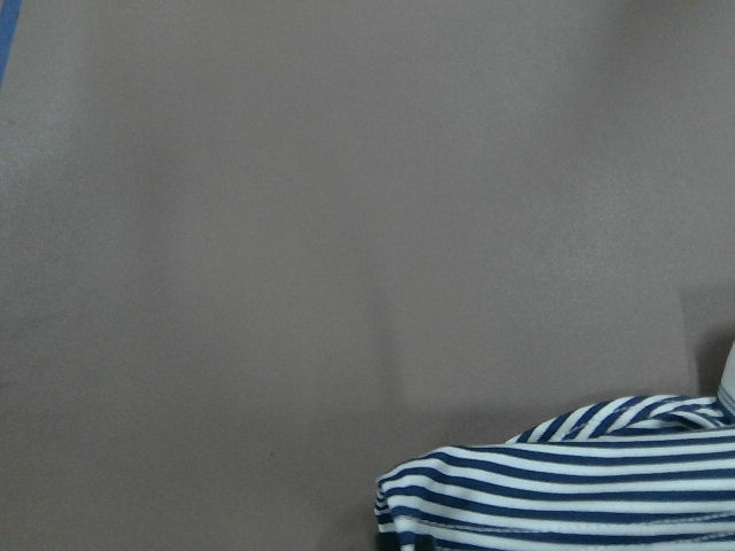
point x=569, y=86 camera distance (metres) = 0.25
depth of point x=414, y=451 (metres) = 0.20
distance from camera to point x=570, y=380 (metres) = 0.21
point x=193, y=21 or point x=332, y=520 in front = point x=332, y=520
